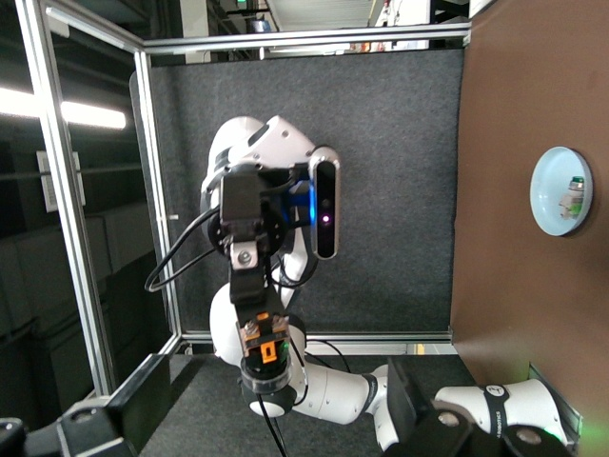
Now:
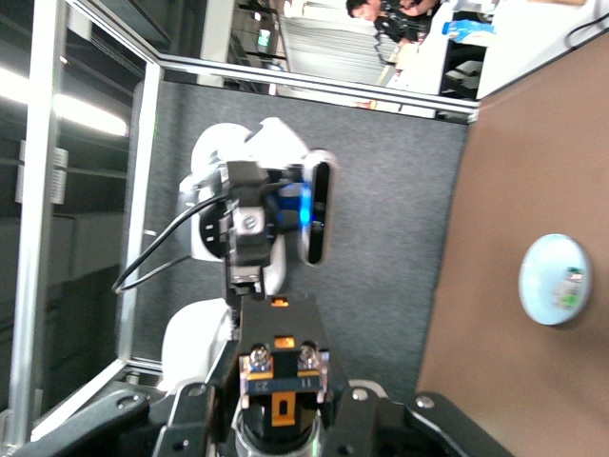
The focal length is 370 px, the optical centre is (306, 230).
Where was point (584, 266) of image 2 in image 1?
[585, 174]
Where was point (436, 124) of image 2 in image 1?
[430, 54]
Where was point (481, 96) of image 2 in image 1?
[472, 15]
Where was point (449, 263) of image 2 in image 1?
[463, 192]
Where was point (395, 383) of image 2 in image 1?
[430, 314]
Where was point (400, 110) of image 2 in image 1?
[391, 48]
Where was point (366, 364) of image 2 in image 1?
[399, 301]
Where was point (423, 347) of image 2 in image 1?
[451, 276]
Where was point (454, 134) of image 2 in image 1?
[450, 61]
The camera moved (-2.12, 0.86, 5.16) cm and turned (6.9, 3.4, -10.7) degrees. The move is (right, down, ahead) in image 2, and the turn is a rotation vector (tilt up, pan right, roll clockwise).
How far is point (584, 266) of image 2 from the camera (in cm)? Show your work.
Same point in image 1: (585, 174)
Lens distortion: small
Corrected for the turn = (585, 174) rotated by (-6.9, -3.4, 10.7) degrees = (553, 268)
Shift in x = 553 - 584 = -31 px
Pixels from centre = 553 - 306 = 247 px
Depth = (focal length * move right - pixels from centre * move ahead) / shift = (370 * (-2.12) - 247 * 5.16) / (-31) = (-784.4 - 1274.52) / (-31) = -2058.92 / (-31) = 66.4 cm
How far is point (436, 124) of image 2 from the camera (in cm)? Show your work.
Same point in image 1: (430, 54)
Lens distortion: small
Corrected for the turn = (430, 54) rotated by (-6.9, -3.4, 10.7) degrees = (426, 130)
Shift in x = 426 - 436 = -10 px
Pixels from centre = 426 - 306 = 120 px
Depth = (focal length * move right - pixels from centre * move ahead) / shift = (370 * (-2.12) - 120 * 5.16) / (-10) = (-784.4 - 619.2) / (-10) = -1403.6 / (-10) = 140.4 cm
